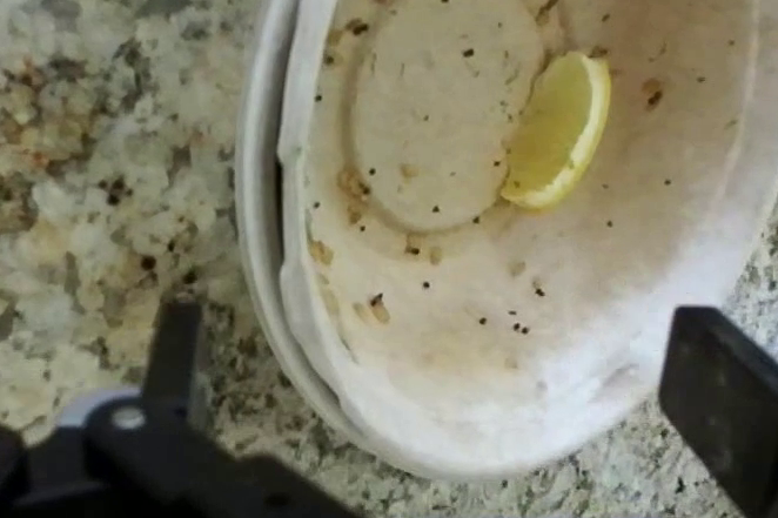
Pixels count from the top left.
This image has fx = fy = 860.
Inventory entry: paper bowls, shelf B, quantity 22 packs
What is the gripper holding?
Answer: Nothing
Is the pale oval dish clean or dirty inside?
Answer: Dirty, with crumbs and specks
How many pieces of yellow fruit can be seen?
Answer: There is one piece of yellow fruit.
how long is the thing, the lemon wedge at (561, 132)
Answer in m.
Answer: 0.055 m.
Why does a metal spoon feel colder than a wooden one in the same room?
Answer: Metal conducts heat away from your hand faster than wood does.
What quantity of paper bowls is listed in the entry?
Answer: 22 packs
How broad is the lemon wedge at (561, 132)? Answer in m.
Answer: 0.027 m.
